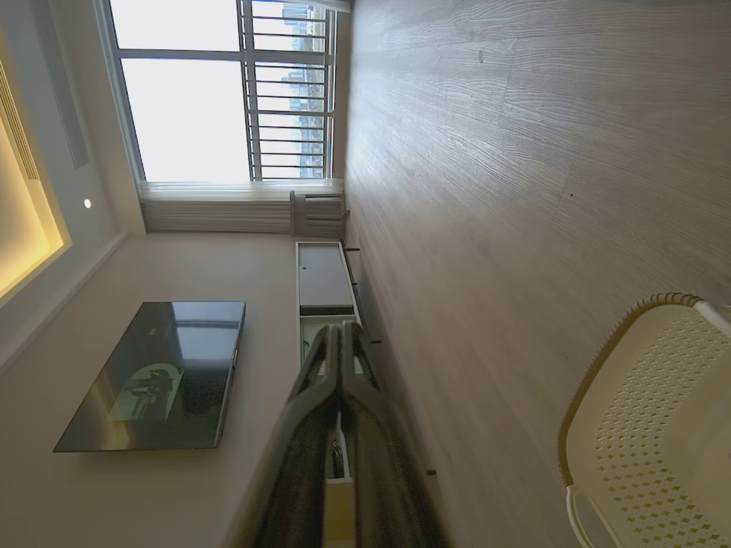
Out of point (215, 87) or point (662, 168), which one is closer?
point (662, 168)

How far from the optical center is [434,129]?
1.330 meters

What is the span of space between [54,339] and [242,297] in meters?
1.185

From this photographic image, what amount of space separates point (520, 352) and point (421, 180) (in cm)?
82.4

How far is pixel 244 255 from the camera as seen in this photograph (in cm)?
316.2

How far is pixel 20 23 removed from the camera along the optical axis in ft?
8.584

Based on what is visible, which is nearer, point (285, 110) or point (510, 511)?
point (510, 511)

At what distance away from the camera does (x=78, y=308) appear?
2.472 meters

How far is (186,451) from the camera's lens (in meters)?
1.621

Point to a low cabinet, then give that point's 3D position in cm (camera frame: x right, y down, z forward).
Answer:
[324,278], at (-26.1, 3.2, 233.7)

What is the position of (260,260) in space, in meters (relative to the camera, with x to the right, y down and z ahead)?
(-0.884, -0.110, 3.101)

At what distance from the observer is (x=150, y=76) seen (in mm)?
3494

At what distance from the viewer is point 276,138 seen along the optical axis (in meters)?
3.682

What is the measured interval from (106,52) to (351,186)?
253.8cm

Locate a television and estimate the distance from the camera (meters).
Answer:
[156, 377], 1.877 meters

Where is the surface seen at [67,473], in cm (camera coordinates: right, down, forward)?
(-127.1, 85.4, 148.3)

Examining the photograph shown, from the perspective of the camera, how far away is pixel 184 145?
12.208 ft

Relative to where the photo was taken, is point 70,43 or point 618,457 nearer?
point 618,457

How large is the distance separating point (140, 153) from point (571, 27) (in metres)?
4.168
